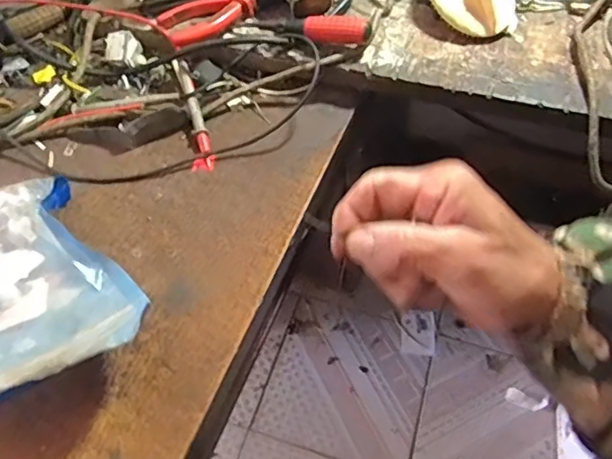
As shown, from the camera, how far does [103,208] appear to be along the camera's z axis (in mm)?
446

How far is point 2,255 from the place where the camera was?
1.312 ft

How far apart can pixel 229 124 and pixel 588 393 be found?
13.21 inches

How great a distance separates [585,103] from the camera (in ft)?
1.47

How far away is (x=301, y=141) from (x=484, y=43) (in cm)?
19.0

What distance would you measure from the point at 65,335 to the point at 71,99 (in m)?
0.25

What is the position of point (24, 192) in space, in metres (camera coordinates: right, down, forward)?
(-0.205, -0.028, 0.419)

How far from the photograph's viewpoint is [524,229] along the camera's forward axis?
1.014 feet

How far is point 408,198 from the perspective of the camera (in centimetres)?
30.4

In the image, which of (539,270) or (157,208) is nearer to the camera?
(539,270)

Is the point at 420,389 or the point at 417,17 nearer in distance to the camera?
the point at 417,17

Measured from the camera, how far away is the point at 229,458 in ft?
3.70

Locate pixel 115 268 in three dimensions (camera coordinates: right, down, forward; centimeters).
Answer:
(-12.5, 2.5, 38.3)

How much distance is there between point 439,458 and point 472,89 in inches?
33.85

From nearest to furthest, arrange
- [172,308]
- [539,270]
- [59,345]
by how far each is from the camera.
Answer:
[539,270] < [59,345] < [172,308]

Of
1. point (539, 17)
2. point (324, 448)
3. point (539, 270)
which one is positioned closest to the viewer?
point (539, 270)

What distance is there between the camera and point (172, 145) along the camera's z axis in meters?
0.48

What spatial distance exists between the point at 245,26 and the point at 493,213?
1.071 ft

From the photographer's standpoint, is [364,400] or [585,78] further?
[364,400]

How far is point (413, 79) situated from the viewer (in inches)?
18.79

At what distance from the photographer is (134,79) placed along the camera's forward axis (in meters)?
0.53

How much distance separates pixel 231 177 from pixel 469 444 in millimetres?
879

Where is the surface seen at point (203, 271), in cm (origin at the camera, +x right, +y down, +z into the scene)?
(-7.3, 2.9, 41.2)
